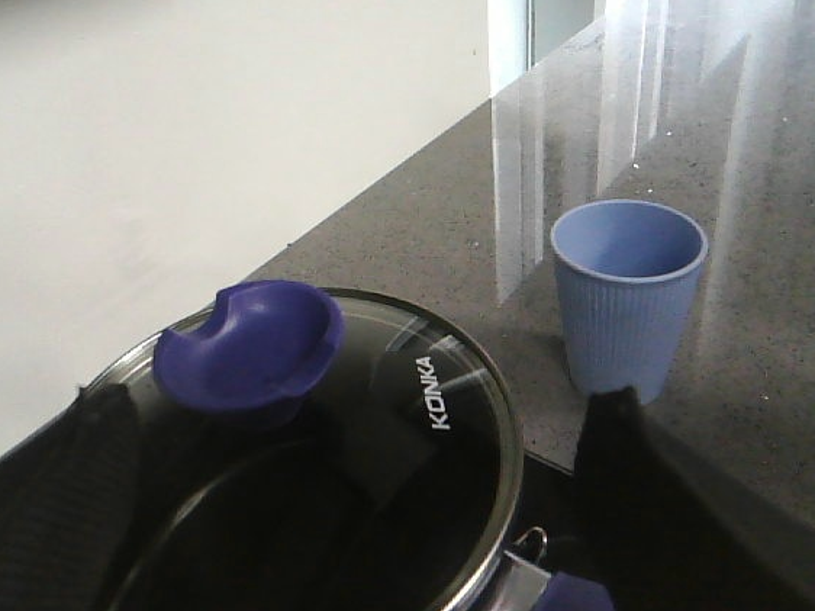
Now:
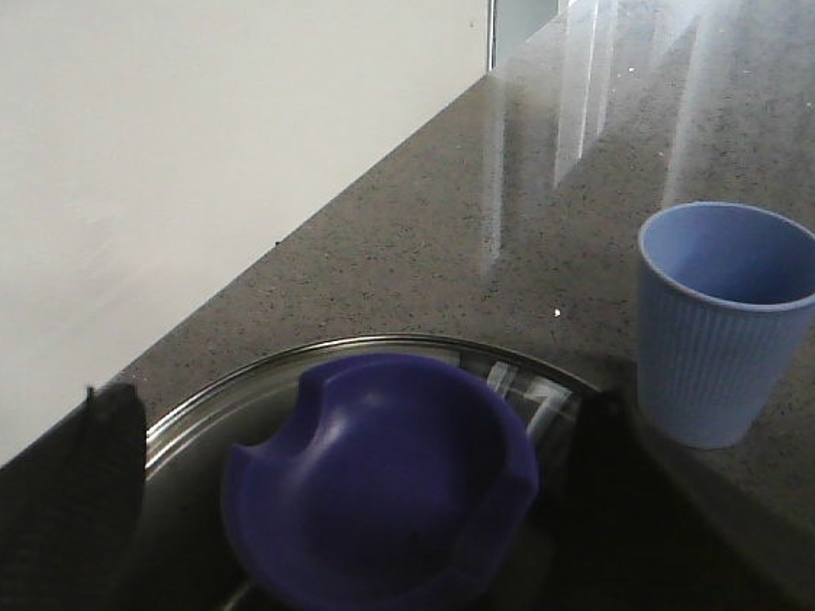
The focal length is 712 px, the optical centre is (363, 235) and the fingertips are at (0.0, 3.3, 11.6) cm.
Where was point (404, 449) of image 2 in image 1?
[273, 335]
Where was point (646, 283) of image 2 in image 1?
[556, 266]
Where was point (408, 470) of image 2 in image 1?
[271, 346]
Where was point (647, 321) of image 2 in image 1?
[561, 298]
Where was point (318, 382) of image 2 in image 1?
[227, 296]
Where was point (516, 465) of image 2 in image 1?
[329, 335]
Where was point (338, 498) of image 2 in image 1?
[226, 359]
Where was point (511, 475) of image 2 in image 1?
[325, 341]
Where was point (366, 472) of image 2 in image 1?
[246, 346]
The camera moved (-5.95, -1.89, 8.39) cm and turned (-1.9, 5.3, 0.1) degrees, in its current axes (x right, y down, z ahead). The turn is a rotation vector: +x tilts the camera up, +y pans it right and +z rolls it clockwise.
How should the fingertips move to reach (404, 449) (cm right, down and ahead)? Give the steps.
Same point in image 1: (273, 335)
Lens distortion: small
Without the rotation = (273, 335) rotated by (1.9, -5.3, -0.1) degrees = (206, 313)
Parallax in x = 206 - 404 = -198 px
Pixels from centre = 206 - 363 = -157 px
Depth = (focal length × move right - pixels from centre × move ahead) / parallax = (712 × (-5.95) - (-157) × 8.39) / (-198) = (-4236.4 - (-1317.23)) / (-198) = -2919.17 / (-198) = 14.7 cm
Right of the camera = (x - centre x) × depth / focal length = (404 - 363) × 14.7 / 712 = 0.8 cm
Down from the camera = (y - centre y) × depth / focal length = (449 - 235) × 14.7 / 712 = 4.4 cm
From the fingertips = (right, down, depth) - fingertips = (0.8, 4.4, 14.7) - (0.0, 3.3, 11.6) = (0.8, 1.1, 3.1) cm
Between the fingers? no
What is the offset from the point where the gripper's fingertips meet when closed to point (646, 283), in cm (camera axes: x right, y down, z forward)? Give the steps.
Same point in image 1: (556, 266)
Lens distortion: small
Without the rotation = (556, 266) rotated by (1.9, -5.3, -0.1) degrees = (487, 242)
Parallax in x = 487 - 646 = -159 px
Pixels from centre = 487 - 363 = 124 px
Depth = (focal length × move right - pixels from centre × move ahead) / parallax = (712 × (-5.95) - 124 × 8.39) / (-159) = (-4236.4 - 1040.36) / (-159) = -5276.76 / (-159) = 33.2 cm
Right of the camera = (x - centre x) × depth / focal length = (646 - 363) × 33.2 / 712 = 13.2 cm
Down from the camera = (y - centre y) × depth / focal length = (283 - 235) × 33.2 / 712 = 2.2 cm
From the fingertips = (right, down, depth) - fingertips = (13.2, 2.2, 33.2) - (0.0, 3.3, 11.6) = (13.2, -1.1, 21.6) cm
Between the fingers? no
